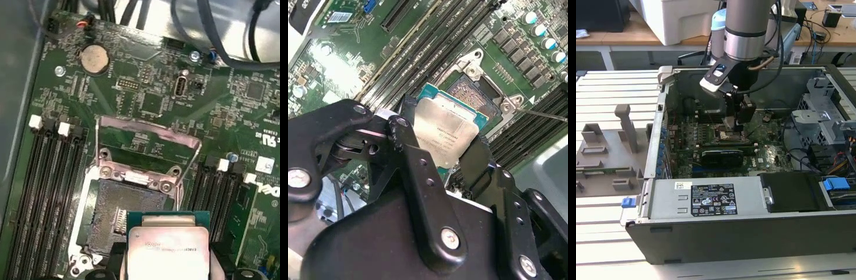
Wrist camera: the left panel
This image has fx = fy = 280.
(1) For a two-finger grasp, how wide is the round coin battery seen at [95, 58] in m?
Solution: I'd say 0.021 m.
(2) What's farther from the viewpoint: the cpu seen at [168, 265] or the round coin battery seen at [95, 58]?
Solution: I'd go with the round coin battery.
